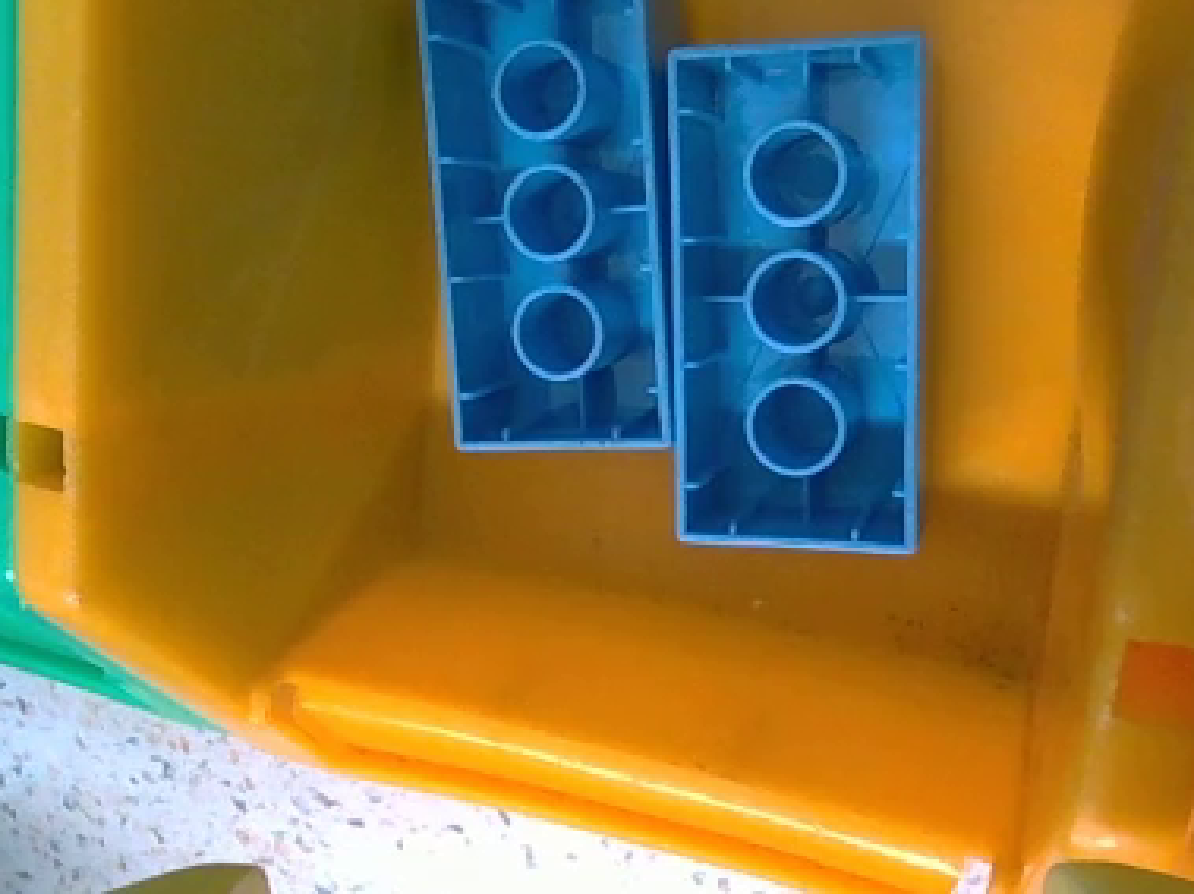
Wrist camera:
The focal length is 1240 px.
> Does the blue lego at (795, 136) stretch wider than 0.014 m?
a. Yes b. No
a
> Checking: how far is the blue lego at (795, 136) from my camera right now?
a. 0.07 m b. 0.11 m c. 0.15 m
c
